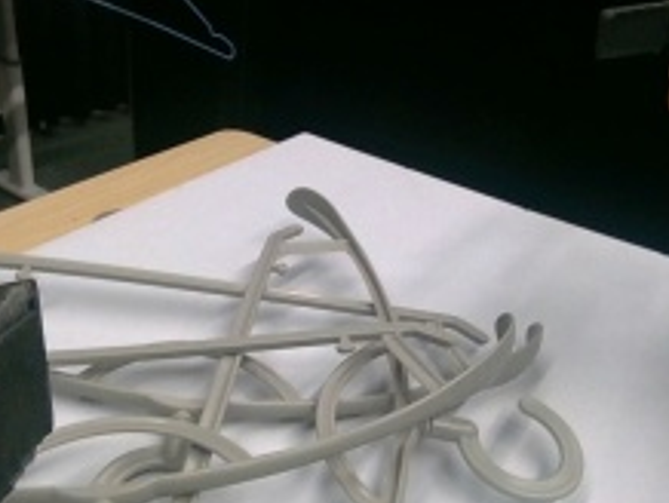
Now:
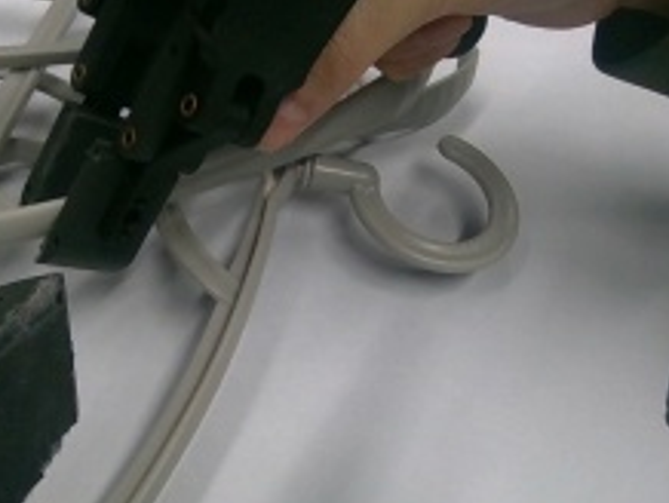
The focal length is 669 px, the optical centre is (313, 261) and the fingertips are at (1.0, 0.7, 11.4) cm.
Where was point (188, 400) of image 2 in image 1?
out of view
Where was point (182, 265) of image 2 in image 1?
[346, 493]
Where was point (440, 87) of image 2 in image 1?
[516, 353]
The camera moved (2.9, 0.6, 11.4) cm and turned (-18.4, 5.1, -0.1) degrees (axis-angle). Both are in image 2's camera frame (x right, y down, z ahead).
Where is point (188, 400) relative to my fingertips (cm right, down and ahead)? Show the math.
In image 1: out of view, so can't triangulate
Estimated depth ~ 18.8 cm
Right of the camera = (x - centre x) * depth / focal length = (188 - 313) * 18.8 / 669 = -3.5 cm
Down from the camera = (y - centre y) * depth / focal length = (400 - 261) * 18.8 / 669 = 3.9 cm
Offset = (right, down, depth) - fingertips = (-3.5, 3.9, 18.8) - (1.0, 0.7, 11.4) = (-4.5, 3.2, 7.4) cm
Would the fingertips close on that exact spot? no
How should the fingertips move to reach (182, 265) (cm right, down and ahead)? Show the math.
In image 1: (346, 493)
Lens distortion: small
Without the rotation = (346, 493) rotated by (18.4, -5.1, 0.1) degrees = (286, 269)
Parallax in x = 286 - 182 = 104 px
Pixels from centre = 286 - 313 = -27 px
Depth = (focal length * move right - pixels from centre * move ahead) / parallax = (669 * 2.9 - (-27) * 11.4) / 104 = (1940.1 - (-307.8)) / 104 = 2247.9 / 104 = 21.6 cm
Right of the camera = (x - centre x) * depth / focal length = (182 - 313) * 21.6 / 669 = -4.2 cm
Down from the camera = (y - centre y) * depth / focal length = (265 - 261) * 21.6 / 669 = 0.1 cm
Offset = (right, down, depth) - fingertips = (-4.2, 0.1, 21.6) - (1.0, 0.7, 11.4) = (-5.2, -0.6, 10.2) cm
Would the fingertips close on that exact spot? no
